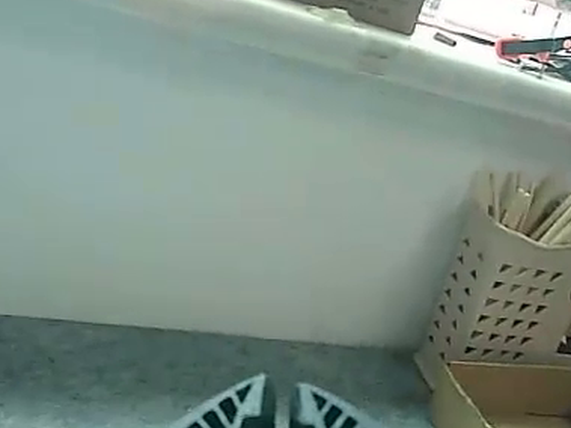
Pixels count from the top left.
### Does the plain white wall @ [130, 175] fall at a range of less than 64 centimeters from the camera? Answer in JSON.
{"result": true}

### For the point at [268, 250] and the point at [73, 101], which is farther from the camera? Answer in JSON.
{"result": "point at [268, 250]"}

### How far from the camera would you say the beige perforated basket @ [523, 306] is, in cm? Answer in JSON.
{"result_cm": 51.1}

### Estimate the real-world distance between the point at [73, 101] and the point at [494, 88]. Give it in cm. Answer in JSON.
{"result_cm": 28.8}

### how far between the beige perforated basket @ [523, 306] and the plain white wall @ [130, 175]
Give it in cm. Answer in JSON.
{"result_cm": 30.9}

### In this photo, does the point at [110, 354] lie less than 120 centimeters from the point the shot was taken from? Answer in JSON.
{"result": true}

